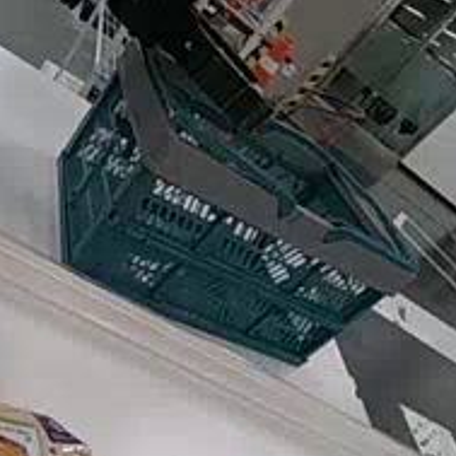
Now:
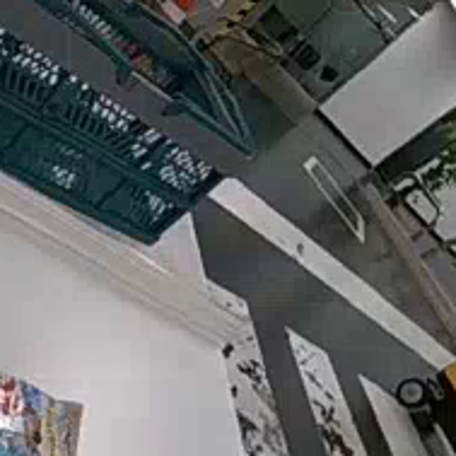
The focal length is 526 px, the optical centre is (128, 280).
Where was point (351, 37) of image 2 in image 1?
[429, 88]
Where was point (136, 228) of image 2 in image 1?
[283, 350]
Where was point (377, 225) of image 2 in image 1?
out of view
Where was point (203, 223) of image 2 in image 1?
hidden
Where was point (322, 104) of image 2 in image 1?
[404, 158]
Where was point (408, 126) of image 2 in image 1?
out of view
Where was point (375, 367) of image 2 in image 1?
out of view
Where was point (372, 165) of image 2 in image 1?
out of view
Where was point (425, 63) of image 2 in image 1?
out of view
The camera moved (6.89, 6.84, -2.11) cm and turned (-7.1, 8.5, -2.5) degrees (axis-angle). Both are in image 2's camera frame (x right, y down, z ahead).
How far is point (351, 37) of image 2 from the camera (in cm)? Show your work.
In image 1: (429, 88)
Lens distortion: small
Corrected for the turn = (429, 88) rotated by (7.1, -8.5, 2.5) degrees = (354, 39)
Parallax in x = 354 − 351 = 3 px, too small to triangulate
Estimated depth ≈ 826.4 cm
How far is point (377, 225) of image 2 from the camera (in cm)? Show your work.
In image 1: out of view, so can't triangulate
Estimated depth ≈ 695.9 cm
